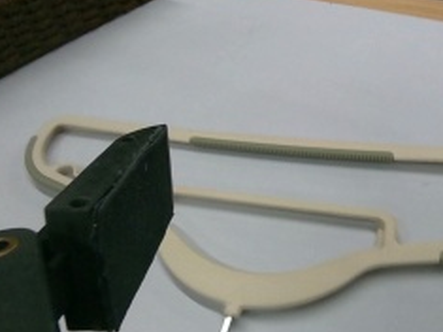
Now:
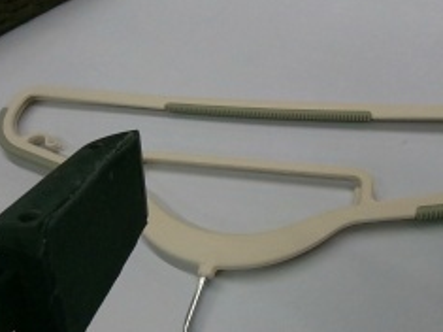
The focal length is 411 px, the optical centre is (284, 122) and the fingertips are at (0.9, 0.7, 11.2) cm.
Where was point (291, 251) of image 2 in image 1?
[316, 293]
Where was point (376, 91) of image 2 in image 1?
[396, 132]
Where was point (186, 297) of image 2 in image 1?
out of view
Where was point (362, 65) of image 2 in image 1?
[383, 104]
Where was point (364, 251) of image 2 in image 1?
[389, 296]
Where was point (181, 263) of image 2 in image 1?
[208, 301]
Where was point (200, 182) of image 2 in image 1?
[225, 218]
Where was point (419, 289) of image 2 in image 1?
out of view
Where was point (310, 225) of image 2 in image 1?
[334, 266]
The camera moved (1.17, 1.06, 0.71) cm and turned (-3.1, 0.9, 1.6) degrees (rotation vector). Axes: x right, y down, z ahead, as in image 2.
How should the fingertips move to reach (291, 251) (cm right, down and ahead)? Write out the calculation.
In image 1: (316, 293)
Lens distortion: small
With the camera's turn undone = (316, 293) rotated by (3.1, -0.9, -1.6) degrees = (313, 266)
Disparity in x = 313 − 291 = 22 px
Pixels from centre = 313 − 284 = 29 px
Depth = (focal length × move right − pixels from centre × move ahead) / disparity = (411 × 1.17 − 29 × 0.71) / 22 = (480.87 − 20.59) / 22 = 460.28 / 22 = 20.9 cm
Right of the camera = (x − centre x) × depth / focal length = (291 − 284) × 20.9 / 411 = 0.4 cm
Down from the camera = (y − centre y) × depth / focal length = (251 − 122) × 20.9 / 411 = 6.6 cm
Offset = (right, down, depth) − fingertips = (0.4, 6.6, 20.9) − (0.9, 0.7, 11.2) = (-0.5, 5.9, 9.7) cm
Would the fingertips close on that exact spot? no
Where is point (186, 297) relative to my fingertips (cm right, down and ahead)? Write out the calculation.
In image 1: out of view, so can't triangulate
Depth ≈ 20.0 cm
Right of the camera = (x − centre x) × depth / focal length = (186 − 284) × 20.0 / 411 = -4.8 cm
Down from the camera = (y − centre y) × depth / focal length = (297 − 122) × 20.0 / 411 = 8.5 cm
Offset = (right, down, depth) − fingertips = (-4.8, 8.5, 20.0) − (0.9, 0.7, 11.2) = (-5.7, 7.8, 8.8) cm
Would the fingertips close on that exact spot? no
